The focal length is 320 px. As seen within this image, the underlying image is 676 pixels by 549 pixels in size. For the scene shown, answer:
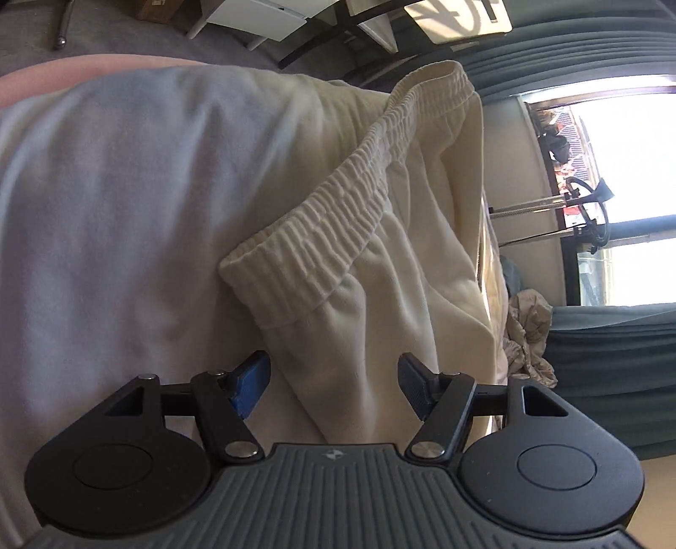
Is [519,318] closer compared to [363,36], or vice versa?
[363,36]

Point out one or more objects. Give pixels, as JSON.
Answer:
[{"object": "elastic waistband", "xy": [338, 219]}, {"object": "bright window", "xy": [625, 190]}]

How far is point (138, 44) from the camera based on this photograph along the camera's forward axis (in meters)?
0.610

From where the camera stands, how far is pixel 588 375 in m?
1.358

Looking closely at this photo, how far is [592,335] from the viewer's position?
4.245 feet

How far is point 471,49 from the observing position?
122.1 cm

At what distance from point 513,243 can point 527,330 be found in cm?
43.3

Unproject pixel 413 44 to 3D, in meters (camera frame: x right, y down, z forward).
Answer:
(0.407, -1.221, 1.250)

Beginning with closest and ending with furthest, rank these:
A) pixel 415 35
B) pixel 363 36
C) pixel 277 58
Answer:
pixel 363 36
pixel 277 58
pixel 415 35

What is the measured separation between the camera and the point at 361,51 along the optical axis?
5.011 feet

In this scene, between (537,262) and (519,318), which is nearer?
(519,318)

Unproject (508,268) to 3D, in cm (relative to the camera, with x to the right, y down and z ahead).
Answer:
(84.8, -7.0, 137.6)

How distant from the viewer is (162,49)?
2.223 feet

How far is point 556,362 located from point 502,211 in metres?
0.994

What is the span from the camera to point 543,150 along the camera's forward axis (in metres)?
1.340

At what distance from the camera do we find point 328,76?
4.361 feet

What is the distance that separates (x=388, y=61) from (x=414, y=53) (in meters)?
0.132

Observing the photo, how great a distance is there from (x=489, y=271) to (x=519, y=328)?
93.0 centimetres
